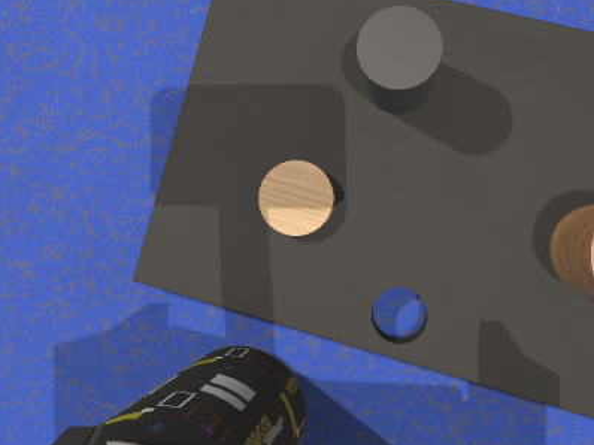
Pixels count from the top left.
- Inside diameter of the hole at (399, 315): 2.1 cm
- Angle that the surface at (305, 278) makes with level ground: 0 deg
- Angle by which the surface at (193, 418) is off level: 90 deg
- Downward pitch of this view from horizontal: 82 deg
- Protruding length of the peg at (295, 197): 0.8 cm
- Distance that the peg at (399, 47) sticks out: 4.8 cm
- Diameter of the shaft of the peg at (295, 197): 2.8 cm
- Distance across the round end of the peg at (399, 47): 2.7 cm
